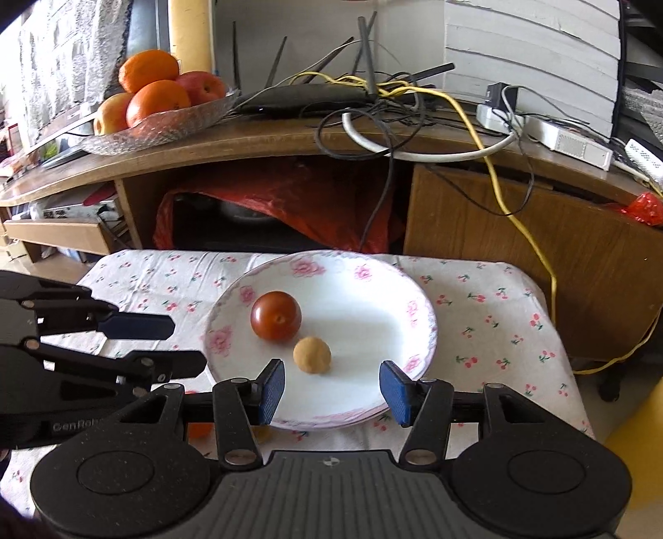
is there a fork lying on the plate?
no, there's no fork on the plate.

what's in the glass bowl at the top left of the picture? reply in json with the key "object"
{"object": "oranges and apples"}

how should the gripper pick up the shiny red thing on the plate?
close the jaws gently around its sides so its skin doesn't get squashed or split.

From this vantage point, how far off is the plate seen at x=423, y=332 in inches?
9.0

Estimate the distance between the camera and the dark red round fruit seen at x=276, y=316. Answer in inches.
9.2

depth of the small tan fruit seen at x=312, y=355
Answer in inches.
8.6

